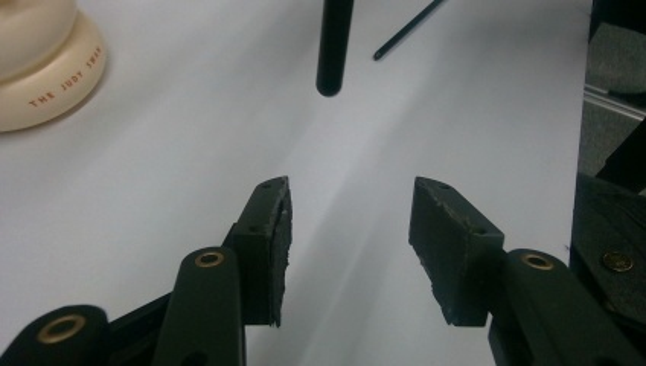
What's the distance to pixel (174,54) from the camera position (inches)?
about 9in
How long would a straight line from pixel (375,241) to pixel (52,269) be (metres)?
about 0.16m
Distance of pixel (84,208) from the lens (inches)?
about 7in
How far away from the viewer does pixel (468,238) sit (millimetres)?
about 72mm
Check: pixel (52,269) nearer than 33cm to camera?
yes
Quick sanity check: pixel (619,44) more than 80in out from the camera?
no
